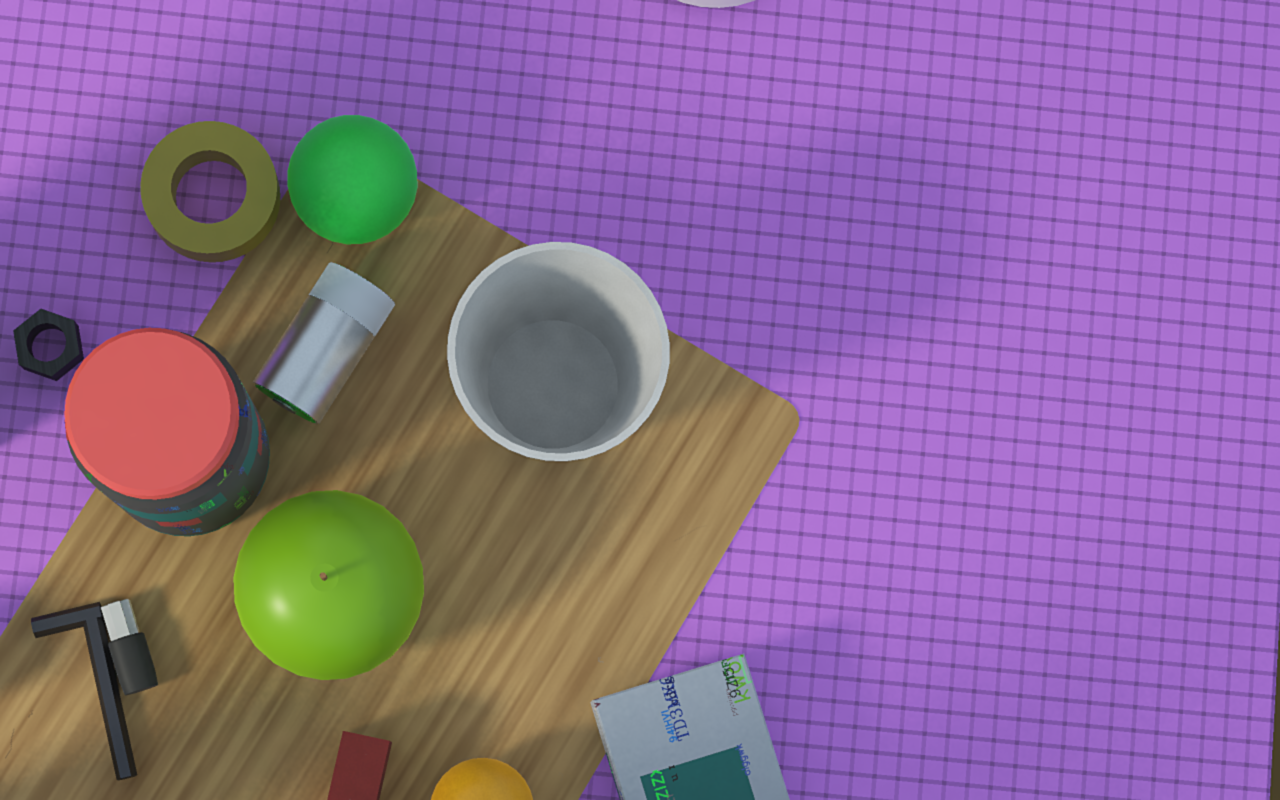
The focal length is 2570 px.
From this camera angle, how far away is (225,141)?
3.596 feet

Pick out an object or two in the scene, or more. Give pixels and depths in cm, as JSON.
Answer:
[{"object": "hex key", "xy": [101, 673], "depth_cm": 107.0}, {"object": "jar", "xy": [167, 431], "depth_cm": 96.3}]

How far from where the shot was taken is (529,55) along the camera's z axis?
1.13 meters

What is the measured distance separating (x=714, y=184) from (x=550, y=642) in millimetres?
213

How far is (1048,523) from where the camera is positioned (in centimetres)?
111.3

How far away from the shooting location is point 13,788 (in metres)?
1.07

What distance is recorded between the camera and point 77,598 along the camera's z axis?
1082mm

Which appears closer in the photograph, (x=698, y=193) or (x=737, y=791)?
(x=737, y=791)

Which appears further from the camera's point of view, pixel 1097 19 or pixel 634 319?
pixel 1097 19

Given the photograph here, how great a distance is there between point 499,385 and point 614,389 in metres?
0.05

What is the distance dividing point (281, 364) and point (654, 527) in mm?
173

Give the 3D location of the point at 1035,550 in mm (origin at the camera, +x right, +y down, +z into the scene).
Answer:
(171, 65, 1111)

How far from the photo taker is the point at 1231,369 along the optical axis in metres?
1.13

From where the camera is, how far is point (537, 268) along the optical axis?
1.04 meters

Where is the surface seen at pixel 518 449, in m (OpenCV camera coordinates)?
(-0.048, 0.020, 1.014)

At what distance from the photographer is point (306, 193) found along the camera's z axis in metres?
1.07

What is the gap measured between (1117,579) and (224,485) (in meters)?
0.39
